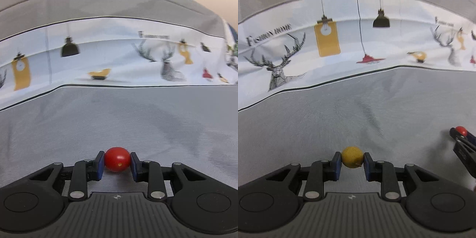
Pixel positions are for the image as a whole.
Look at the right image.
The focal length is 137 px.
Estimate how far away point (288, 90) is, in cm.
26.4
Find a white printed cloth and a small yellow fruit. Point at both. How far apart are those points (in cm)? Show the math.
White printed cloth: at (349, 54), depth: about 34.1 cm
Small yellow fruit: at (352, 156), depth: about 13.2 cm
Gap across the image: about 21.9 cm
Depth gap = 34.1 - 13.2 = 20.9 cm
Total distance = sqrt(gap across the image^2 + depth gap^2) = sqrt(21.9^2 + 20.9^2) = 30.3 cm
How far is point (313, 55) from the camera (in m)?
0.332
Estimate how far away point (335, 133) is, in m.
0.229
